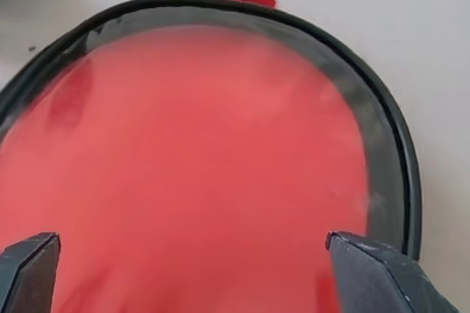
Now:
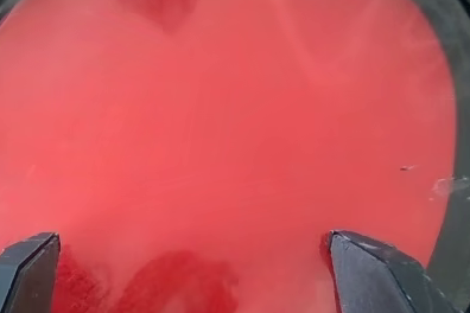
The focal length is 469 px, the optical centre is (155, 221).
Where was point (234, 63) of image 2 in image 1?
[234, 133]
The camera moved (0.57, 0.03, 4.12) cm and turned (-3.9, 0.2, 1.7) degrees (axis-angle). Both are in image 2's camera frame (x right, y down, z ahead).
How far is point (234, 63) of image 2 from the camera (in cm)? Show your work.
Match in image 1: (234, 133)
Lens distortion: small
Corrected for the turn = (234, 133) rotated by (3.9, -0.2, -1.7) degrees = (230, 97)
Disparity in y = 97 - 63 = 34 px
Pixels from centre = 97 - 221 = -124 px
Depth = (focal length × move down - pixels from centre × move ahead) / disparity = (469 × 0.03 - (-124) × 4.12) / 34 = (14.07 - (-510.88)) / 34 = 524.95 / 34 = 15.4 cm
